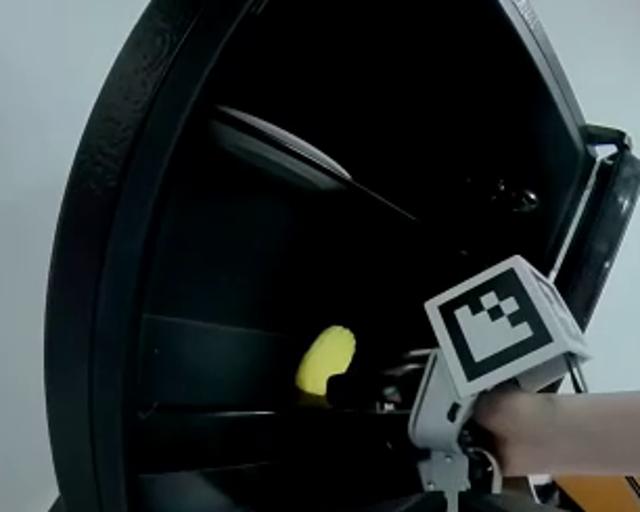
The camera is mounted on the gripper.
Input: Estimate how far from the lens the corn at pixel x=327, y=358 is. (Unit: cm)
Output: 35.9 centimetres
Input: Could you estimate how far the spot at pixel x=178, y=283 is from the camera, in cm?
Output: 43.3 centimetres
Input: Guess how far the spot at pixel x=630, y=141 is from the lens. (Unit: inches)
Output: 9.5 inches
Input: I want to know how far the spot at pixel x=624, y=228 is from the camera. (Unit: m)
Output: 0.241 metres
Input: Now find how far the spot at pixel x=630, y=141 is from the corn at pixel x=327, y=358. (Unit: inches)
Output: 17.0 inches
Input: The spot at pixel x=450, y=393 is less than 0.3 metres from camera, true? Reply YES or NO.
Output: YES
